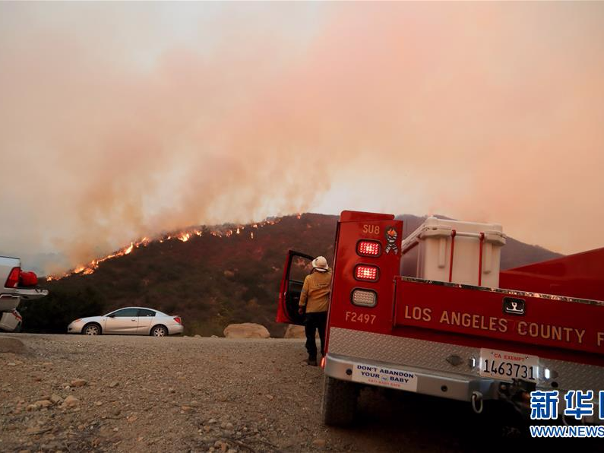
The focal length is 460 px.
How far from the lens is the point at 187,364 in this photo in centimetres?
679

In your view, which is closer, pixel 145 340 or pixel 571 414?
pixel 571 414

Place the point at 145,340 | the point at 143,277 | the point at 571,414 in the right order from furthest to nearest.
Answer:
1. the point at 143,277
2. the point at 145,340
3. the point at 571,414

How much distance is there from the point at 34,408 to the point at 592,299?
502cm

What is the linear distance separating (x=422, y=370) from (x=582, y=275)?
1929 mm

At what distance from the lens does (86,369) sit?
5840mm

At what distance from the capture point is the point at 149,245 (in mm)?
60109

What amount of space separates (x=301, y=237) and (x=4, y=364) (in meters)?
65.9

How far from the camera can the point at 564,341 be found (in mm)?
3551

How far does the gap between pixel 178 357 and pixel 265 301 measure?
35625 millimetres

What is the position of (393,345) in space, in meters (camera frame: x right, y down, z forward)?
(0.75, 0.97, 3.78)

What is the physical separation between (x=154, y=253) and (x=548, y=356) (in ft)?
189

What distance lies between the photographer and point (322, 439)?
13.4 feet

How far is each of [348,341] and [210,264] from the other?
176ft

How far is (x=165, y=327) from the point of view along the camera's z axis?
17678mm

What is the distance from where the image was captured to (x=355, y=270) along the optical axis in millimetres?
3940

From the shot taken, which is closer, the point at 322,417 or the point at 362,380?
the point at 362,380

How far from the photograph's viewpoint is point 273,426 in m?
4.34

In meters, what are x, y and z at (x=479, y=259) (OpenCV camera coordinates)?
(1.58, 0.30, 4.12)

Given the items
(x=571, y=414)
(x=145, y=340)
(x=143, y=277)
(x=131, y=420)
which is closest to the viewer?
(x=571, y=414)

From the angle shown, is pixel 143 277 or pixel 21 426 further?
pixel 143 277

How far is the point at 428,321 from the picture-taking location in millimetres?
3705

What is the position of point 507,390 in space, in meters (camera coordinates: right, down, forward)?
(1.44, 1.15, 3.23)
